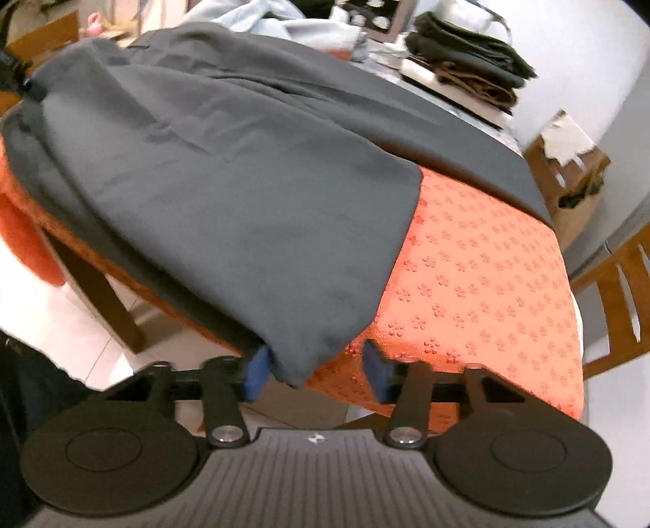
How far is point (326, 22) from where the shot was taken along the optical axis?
0.453m

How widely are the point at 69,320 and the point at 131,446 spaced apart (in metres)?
1.155

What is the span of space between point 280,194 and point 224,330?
10.7 centimetres

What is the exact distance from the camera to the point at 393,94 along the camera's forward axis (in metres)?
0.401

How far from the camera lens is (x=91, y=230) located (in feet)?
0.576

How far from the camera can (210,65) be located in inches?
13.79

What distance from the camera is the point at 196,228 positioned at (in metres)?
0.181

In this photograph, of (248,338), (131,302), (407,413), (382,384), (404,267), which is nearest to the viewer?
(407,413)

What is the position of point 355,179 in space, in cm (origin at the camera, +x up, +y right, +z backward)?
(8.0, 3.1, -24.3)

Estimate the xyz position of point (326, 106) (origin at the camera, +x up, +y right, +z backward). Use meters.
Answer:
(0.185, 0.008, -0.296)

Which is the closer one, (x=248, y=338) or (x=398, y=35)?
(x=248, y=338)

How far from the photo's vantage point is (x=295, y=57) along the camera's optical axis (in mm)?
370

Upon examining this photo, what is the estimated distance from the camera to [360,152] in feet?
0.836

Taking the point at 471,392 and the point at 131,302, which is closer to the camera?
the point at 471,392

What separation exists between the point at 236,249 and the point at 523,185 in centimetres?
43.4

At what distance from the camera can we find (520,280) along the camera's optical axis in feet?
0.833

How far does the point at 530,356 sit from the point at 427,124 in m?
0.337

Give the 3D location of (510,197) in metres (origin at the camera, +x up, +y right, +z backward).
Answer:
(0.103, 0.252, -0.334)

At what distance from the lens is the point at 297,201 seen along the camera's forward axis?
216 millimetres

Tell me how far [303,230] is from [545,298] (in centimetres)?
25.5

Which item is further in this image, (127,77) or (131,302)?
(131,302)

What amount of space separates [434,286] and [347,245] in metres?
0.075

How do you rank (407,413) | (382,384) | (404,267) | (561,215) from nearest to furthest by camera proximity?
(407,413) → (382,384) → (404,267) → (561,215)
